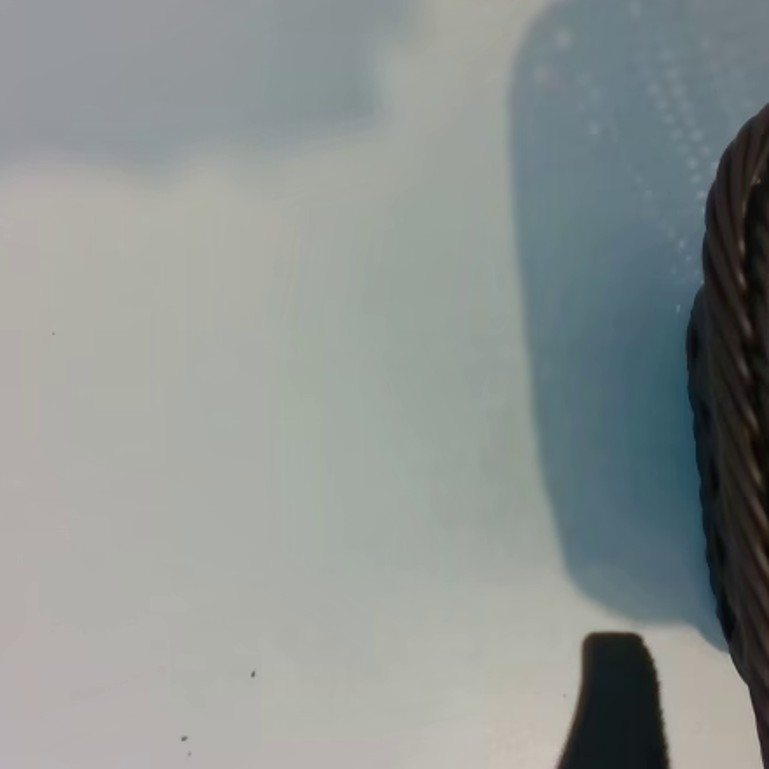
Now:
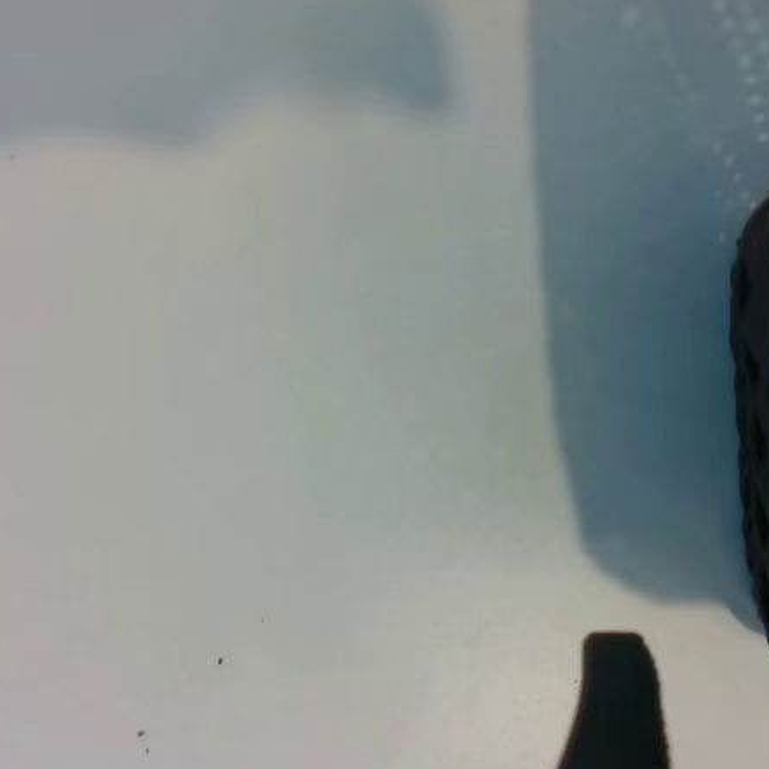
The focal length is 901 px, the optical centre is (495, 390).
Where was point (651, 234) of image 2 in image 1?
[615, 303]
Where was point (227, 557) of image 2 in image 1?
[257, 581]
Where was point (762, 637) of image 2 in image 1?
[727, 655]
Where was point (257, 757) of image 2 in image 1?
[281, 762]
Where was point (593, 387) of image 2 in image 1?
[570, 433]
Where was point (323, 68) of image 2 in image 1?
[340, 173]
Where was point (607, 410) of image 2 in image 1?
[583, 453]
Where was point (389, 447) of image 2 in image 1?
[396, 485]
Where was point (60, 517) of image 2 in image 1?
[117, 546]
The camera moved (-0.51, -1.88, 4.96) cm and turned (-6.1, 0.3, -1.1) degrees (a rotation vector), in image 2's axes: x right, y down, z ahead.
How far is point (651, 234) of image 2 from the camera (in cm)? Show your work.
In image 1: (615, 303)
Lens distortion: small
With the camera's turn undone = (615, 303) rotated by (6.1, -0.3, 1.1) degrees = (615, 207)
Shift in x = 615 − 651 = -36 px
Pixels from centre = 615 − 495 = 120 px
Depth = (focal length × move right − pixels from centre × move ahead) / shift = (901 × (-0.51) − 120 × 4.96) / (-36) = (-459.51 − 595.2) / (-36) = -1054.71 / (-36) = 29.3 cm
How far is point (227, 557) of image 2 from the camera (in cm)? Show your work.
In image 1: (257, 581)
Lens distortion: small
With the camera's turn undone = (257, 581) rotated by (6.1, -0.3, 1.1) degrees = (253, 478)
Shift in y = 478 − 557 = -79 px
Pixels from centre = 478 − 390 = 88 px
Depth = (focal length × move down − pixels from centre × move ahead) / shift = (901 × (-1.88) − 88 × 4.96) / (-79) = (-1693.88 − 436.48) / (-79) = -2130.36 / (-79) = 27.0 cm
